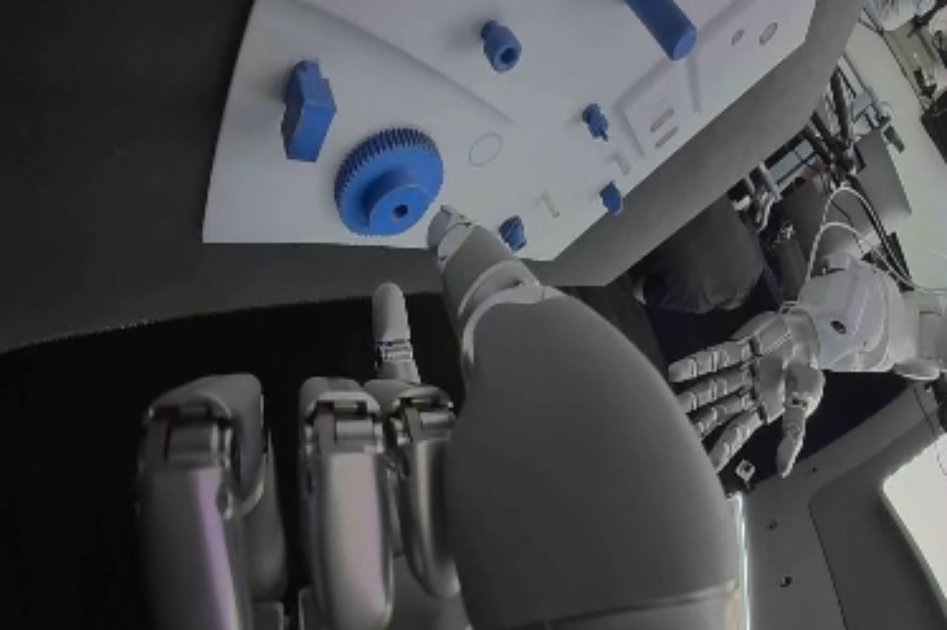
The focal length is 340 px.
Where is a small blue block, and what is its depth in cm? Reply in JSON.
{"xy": [307, 112], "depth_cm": 9.3}
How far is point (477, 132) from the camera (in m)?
0.17
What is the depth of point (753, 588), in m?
1.48
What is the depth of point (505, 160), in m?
0.20
